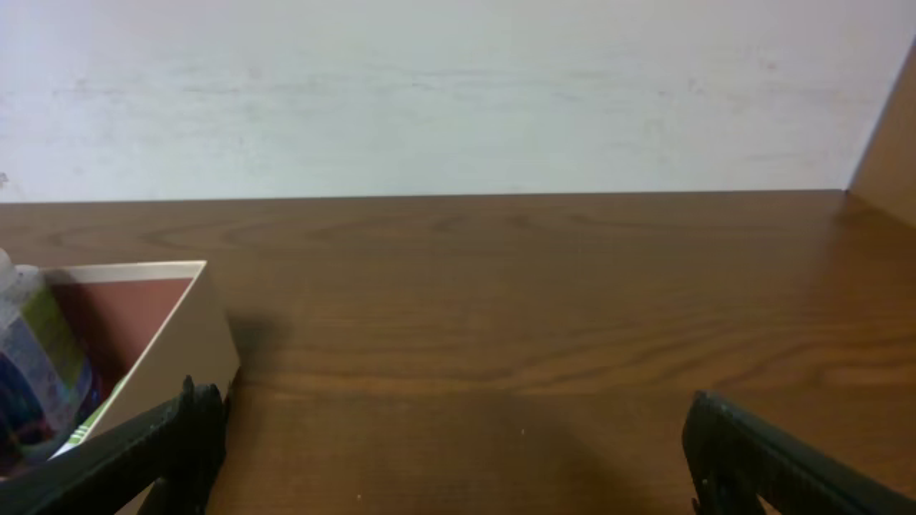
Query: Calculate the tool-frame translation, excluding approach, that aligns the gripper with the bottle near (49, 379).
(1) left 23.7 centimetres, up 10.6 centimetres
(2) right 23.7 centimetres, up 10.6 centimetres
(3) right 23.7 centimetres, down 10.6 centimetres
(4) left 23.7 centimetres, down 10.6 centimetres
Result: 4
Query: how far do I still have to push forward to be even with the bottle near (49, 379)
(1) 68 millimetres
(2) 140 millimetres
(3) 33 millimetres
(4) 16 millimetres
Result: 2
